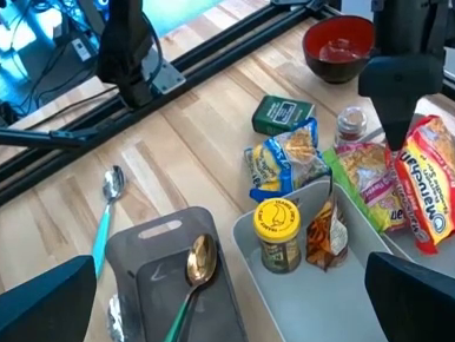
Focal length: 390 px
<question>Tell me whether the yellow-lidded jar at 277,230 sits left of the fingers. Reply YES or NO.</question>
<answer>NO</answer>
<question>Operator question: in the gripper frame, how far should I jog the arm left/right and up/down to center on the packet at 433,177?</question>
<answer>right by 233 millimetres, down by 56 millimetres</answer>
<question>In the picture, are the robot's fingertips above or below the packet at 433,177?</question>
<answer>below</answer>
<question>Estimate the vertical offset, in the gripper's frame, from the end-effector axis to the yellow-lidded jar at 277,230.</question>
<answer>down by 103 millimetres</answer>
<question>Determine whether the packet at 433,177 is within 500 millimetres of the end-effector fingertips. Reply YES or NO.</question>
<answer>YES</answer>
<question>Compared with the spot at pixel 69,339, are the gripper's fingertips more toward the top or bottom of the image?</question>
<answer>top</answer>
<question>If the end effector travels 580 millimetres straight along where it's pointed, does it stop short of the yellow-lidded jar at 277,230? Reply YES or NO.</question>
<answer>NO</answer>
